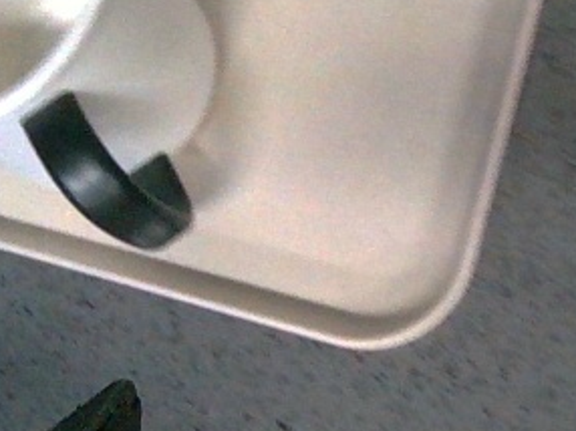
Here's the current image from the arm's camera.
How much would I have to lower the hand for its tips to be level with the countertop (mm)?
130 millimeters
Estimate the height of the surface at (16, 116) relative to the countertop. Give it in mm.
62 millimeters
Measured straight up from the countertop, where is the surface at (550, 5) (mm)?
0 millimeters
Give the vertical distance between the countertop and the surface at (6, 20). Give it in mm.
31 millimeters
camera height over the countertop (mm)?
232 millimeters
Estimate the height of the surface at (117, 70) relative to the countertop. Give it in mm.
51 millimeters
